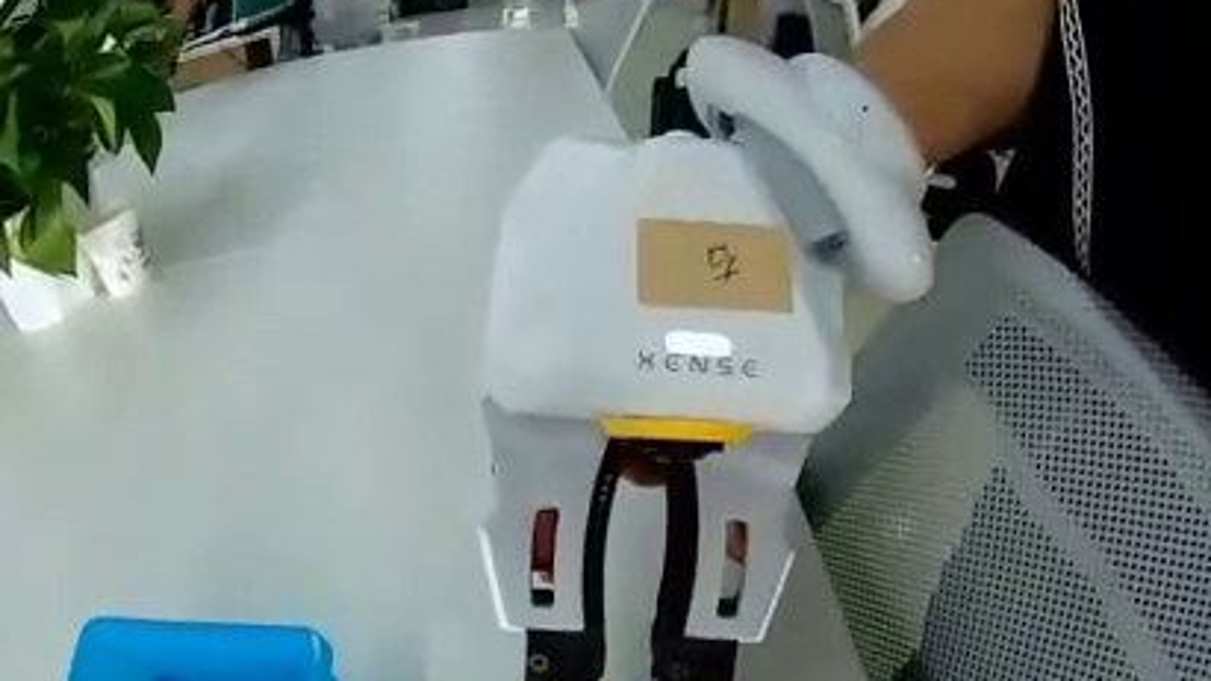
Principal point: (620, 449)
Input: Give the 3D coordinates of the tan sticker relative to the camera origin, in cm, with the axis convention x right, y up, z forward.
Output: (1.1, 2.6, 9.5)
